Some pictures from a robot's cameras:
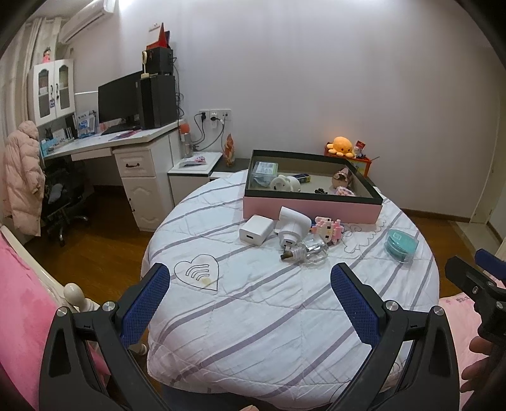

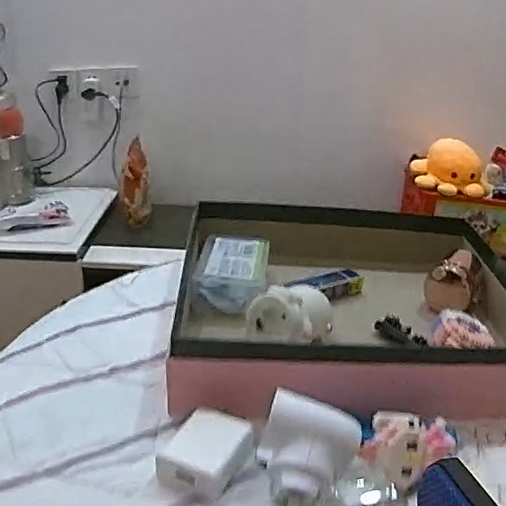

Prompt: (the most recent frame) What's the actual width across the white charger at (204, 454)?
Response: 2.3 inches

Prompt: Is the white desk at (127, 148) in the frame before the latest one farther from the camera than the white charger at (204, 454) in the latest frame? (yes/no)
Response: Yes

